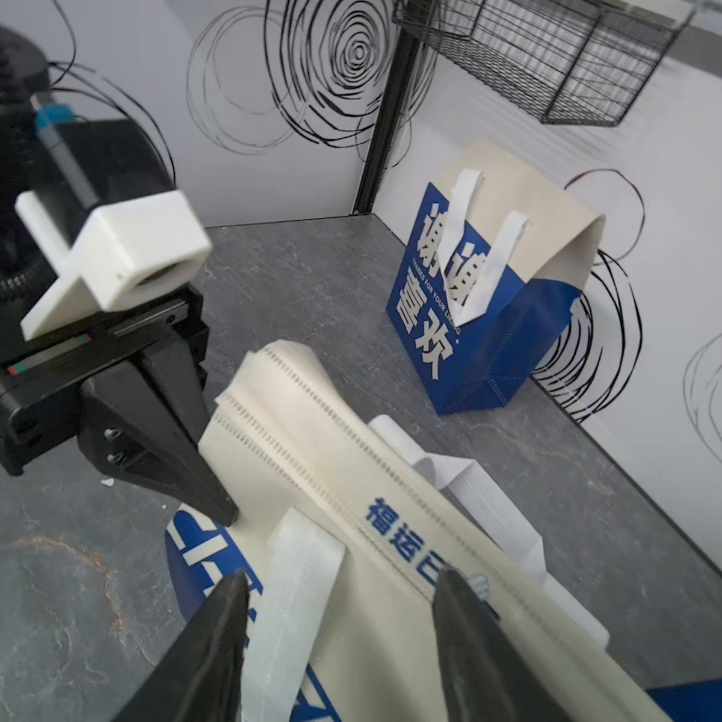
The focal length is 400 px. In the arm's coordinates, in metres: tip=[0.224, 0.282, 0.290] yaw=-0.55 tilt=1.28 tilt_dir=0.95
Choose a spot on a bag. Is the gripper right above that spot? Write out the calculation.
Bag: pixel (400, 551)
Going straight down, the gripper lands at: (295, 672)
Error right in the picture ≈ 0.028 m
Error up in the picture ≈ 0.024 m
Picture right, in the arm's axes = (cos(yaw), sin(yaw)) = (cos(-0.55), sin(-0.55)) = (0.853, -0.523)
Picture up, in the arm's axes = (-sin(yaw), cos(yaw)) = (0.523, 0.853)
Move = error right × picture right + error up × picture up = 0.028 × (0.853, -0.523) + 0.024 × (0.523, 0.853) = (0.036, 0.006) m
Target = tip + move = (0.224, 0.282) + (0.036, 0.006) = (0.260, 0.288) m
Distance to move = √(0.036² + 0.006²) = 0.036 m
Lined up (within 0.02 m)? 0.036 ≥ 0.02, so no
